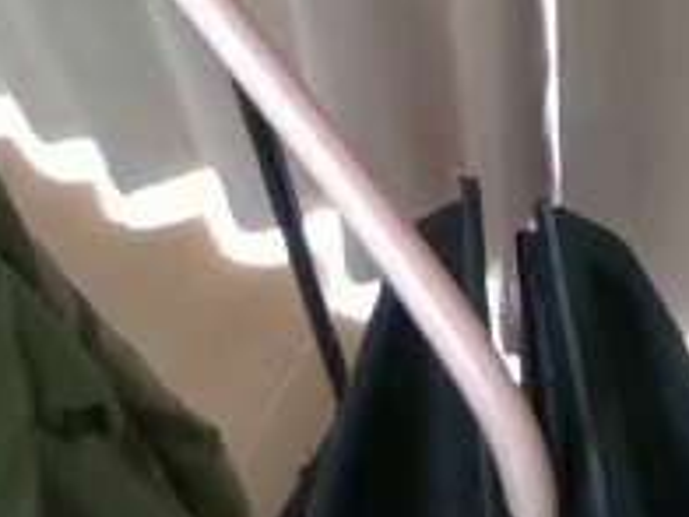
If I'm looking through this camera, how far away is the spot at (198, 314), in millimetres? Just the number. 1408
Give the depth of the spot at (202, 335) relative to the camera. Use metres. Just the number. 1.390
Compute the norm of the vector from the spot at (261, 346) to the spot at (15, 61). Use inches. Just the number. 17.4
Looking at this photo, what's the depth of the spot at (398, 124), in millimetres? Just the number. 1106
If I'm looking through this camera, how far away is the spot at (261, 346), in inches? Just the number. 53.7
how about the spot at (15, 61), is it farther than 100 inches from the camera No.
